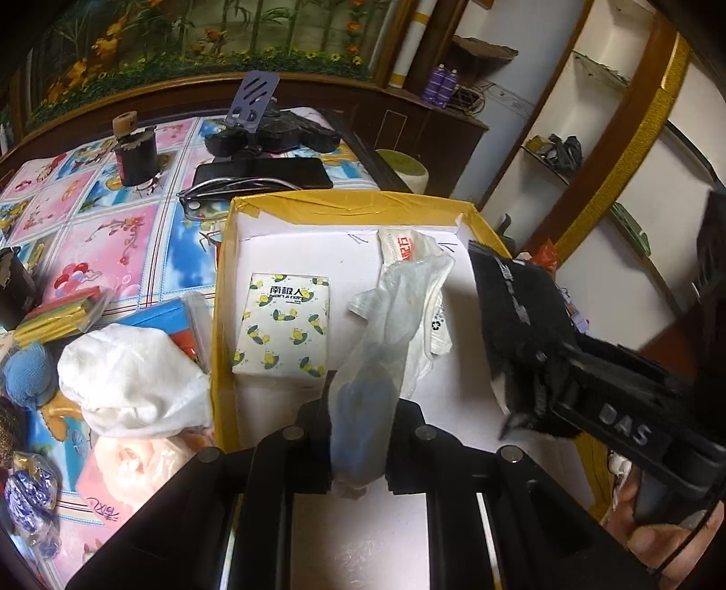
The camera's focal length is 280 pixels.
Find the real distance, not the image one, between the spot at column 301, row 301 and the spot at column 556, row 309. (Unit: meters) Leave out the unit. 0.156
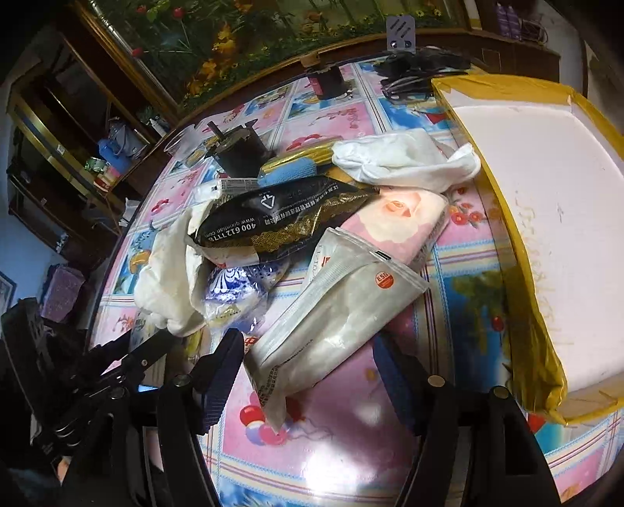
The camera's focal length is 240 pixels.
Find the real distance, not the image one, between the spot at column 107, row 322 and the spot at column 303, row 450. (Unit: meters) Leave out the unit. 0.370
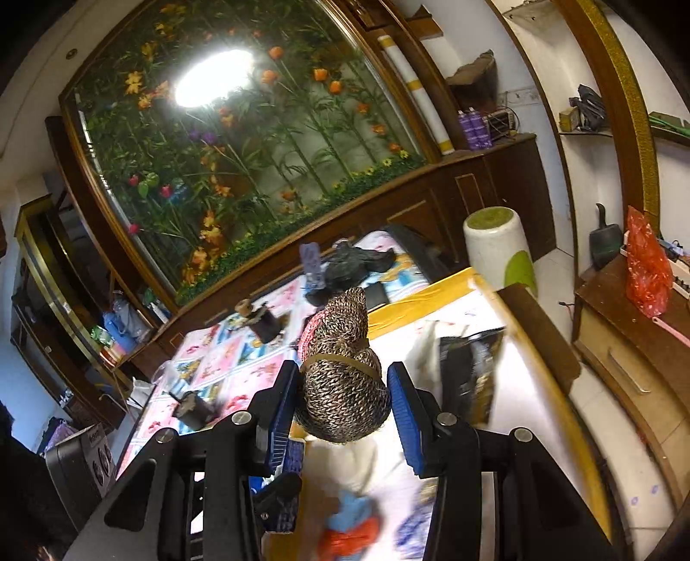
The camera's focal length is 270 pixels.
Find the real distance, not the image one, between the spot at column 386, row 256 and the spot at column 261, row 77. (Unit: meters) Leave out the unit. 1.277
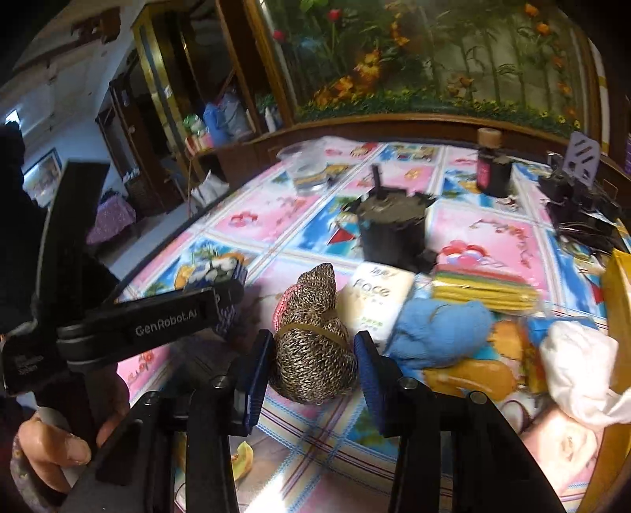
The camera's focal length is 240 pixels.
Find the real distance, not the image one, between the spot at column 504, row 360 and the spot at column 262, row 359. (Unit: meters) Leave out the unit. 0.155
